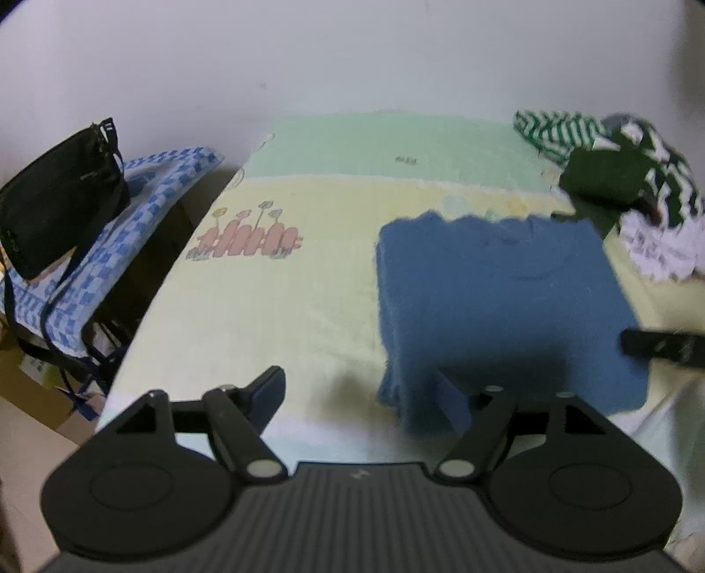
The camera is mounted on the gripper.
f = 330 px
### What's the camera depth reading for the pastel bed cover at <282, 308>? A rough figure will do.
276 mm

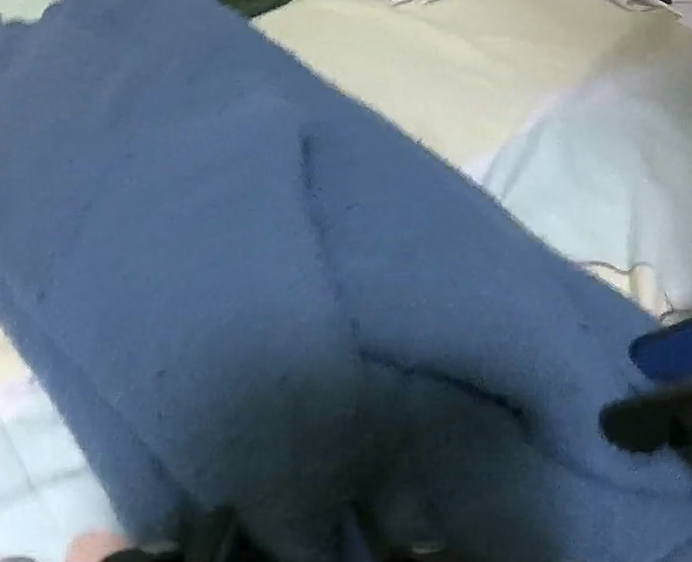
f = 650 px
### What's the camera depth reading for point <475, 324>? A rough figure will do.
206 mm

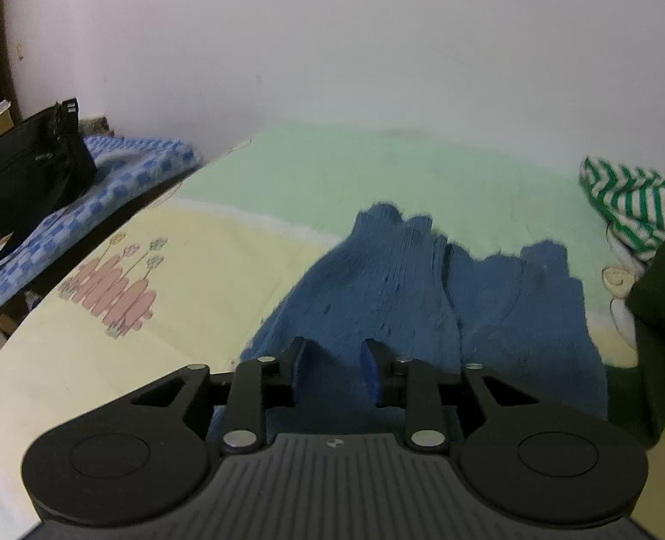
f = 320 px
### What's the camera depth reading for the bed at <174, 254>? A rough figure will do.
245 mm

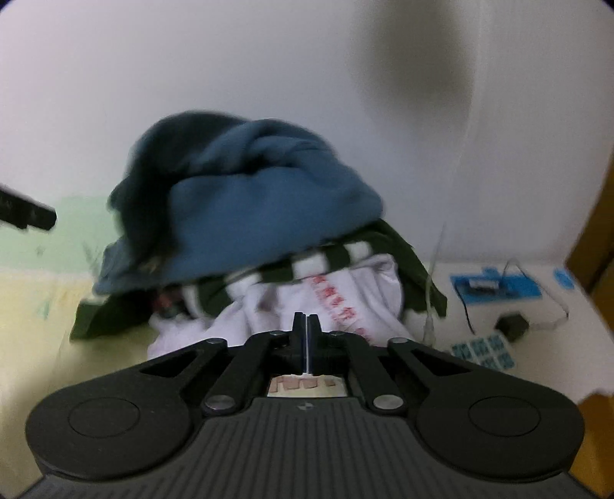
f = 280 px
### What's the camera depth reading for point <149, 333>? A rough figure will do.
276 mm

